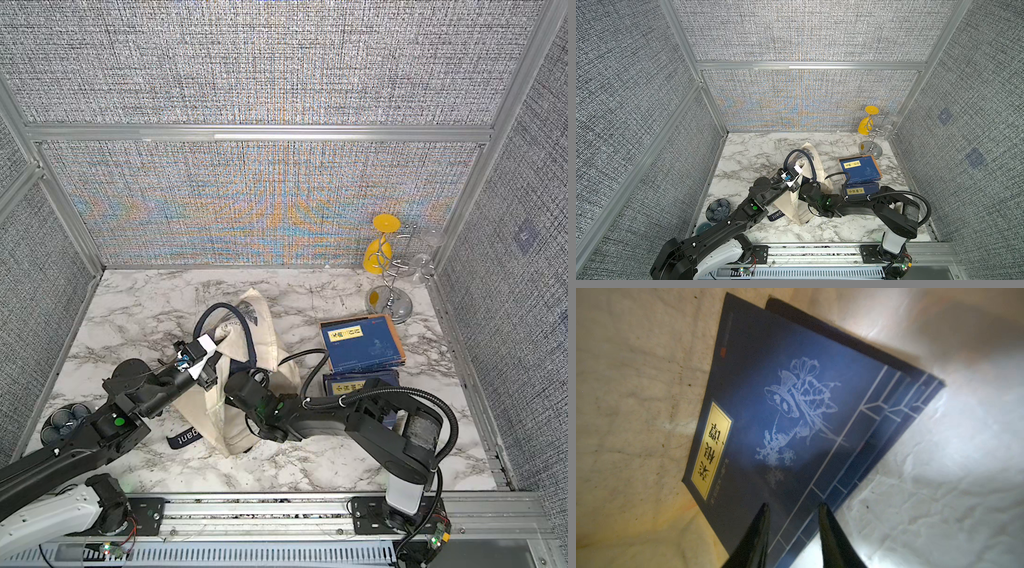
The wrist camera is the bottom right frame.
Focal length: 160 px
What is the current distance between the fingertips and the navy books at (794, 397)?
About 6.9 cm
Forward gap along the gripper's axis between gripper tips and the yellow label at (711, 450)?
About 6.8 cm
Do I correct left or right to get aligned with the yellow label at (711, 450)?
Left
